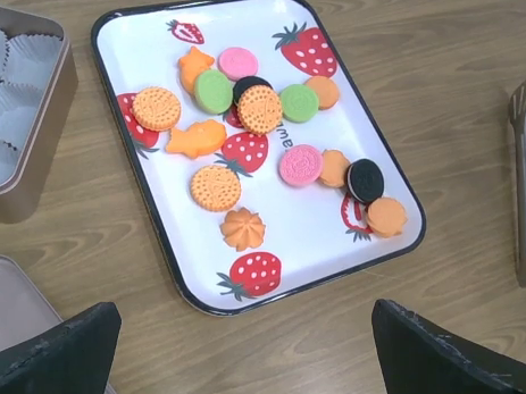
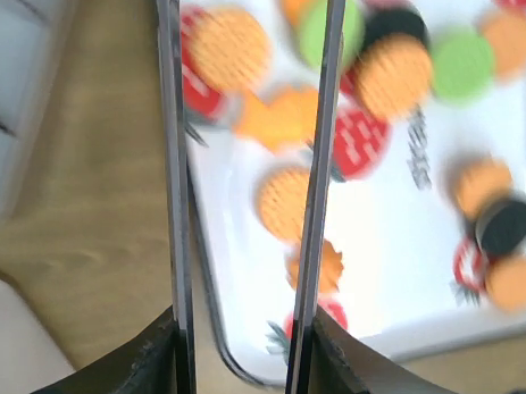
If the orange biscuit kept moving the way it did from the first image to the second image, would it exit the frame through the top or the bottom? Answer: The top.
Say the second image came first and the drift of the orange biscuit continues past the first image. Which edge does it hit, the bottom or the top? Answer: The bottom.
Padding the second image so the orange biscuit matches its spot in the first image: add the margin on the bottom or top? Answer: Top.
